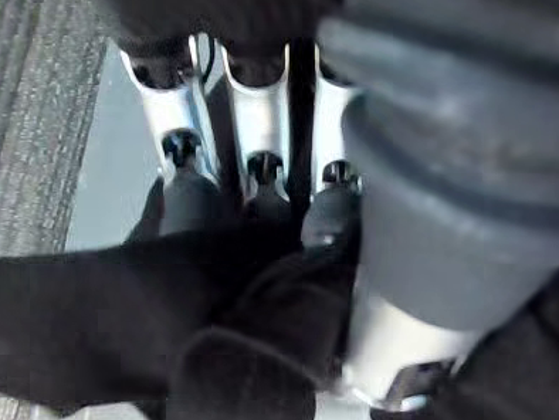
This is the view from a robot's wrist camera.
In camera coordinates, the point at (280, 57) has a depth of 84 mm.
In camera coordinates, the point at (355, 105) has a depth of 56 mm.
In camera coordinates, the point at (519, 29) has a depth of 42 mm.
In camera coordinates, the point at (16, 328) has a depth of 62 mm.
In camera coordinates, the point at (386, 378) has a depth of 71 mm.
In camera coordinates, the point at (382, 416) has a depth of 81 mm.
